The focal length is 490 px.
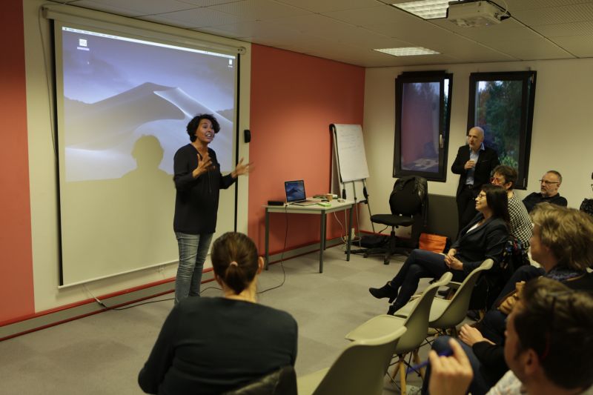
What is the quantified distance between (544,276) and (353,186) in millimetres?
4702

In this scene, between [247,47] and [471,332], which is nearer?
[471,332]

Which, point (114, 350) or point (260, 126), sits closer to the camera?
point (114, 350)

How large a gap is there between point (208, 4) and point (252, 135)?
2.06m

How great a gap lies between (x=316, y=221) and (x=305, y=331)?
9.21 feet

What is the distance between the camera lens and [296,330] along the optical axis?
1636 millimetres

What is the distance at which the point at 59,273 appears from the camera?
3.86 m

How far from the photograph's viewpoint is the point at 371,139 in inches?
292

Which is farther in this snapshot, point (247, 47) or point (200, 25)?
point (247, 47)

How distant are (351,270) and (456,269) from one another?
7.29 feet

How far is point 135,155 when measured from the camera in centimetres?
430

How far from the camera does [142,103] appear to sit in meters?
4.32

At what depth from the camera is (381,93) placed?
7.24m

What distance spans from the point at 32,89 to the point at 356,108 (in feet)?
15.3

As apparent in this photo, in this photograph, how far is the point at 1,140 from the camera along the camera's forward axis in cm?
345

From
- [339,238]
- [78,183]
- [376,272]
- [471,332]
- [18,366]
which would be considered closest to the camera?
[471,332]

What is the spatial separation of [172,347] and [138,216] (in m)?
2.99

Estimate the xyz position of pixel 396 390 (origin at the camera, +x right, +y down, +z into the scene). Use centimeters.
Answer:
(63, 121, 311)

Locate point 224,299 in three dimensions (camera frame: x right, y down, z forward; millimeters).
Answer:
(-235, 331, 1608)

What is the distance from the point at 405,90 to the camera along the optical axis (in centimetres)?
698

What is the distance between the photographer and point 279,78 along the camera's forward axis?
5.80 meters

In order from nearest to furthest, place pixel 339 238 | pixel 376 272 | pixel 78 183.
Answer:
pixel 78 183, pixel 376 272, pixel 339 238

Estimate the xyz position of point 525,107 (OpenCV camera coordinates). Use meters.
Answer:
(2.81, -1.11, 6.04)
